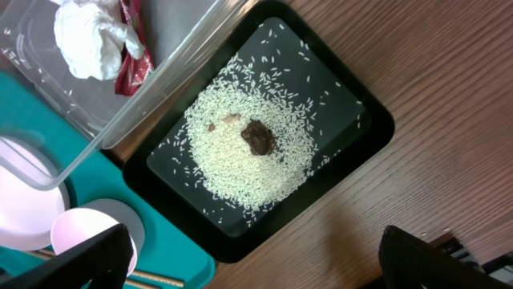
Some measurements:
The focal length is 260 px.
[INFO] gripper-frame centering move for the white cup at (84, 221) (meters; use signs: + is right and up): [-0.231, -0.169]
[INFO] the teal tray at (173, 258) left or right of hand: left
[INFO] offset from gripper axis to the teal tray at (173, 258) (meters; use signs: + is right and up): [-0.125, -0.253]
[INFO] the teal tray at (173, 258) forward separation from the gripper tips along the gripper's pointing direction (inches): 8.5
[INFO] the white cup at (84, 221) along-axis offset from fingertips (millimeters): 200
